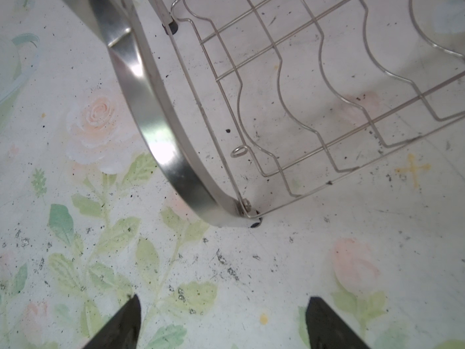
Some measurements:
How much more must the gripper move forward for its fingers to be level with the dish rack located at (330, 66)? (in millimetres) 174
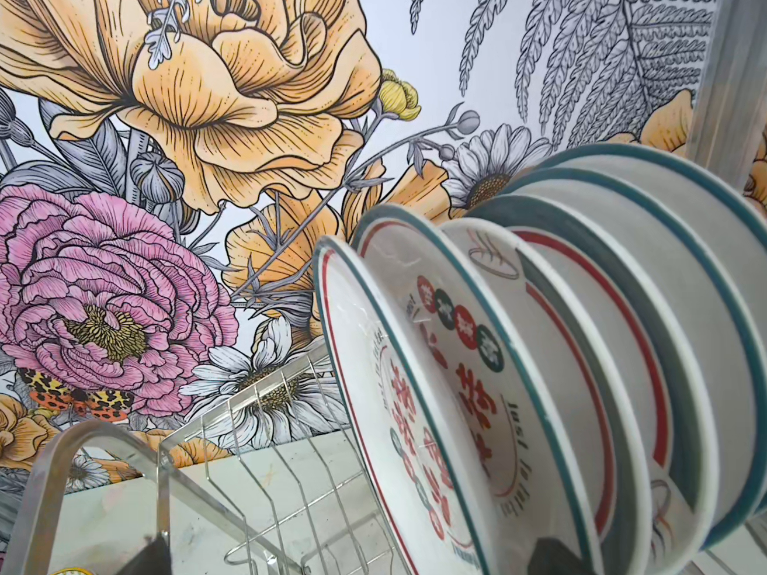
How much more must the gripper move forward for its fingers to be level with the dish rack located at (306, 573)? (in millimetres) 232
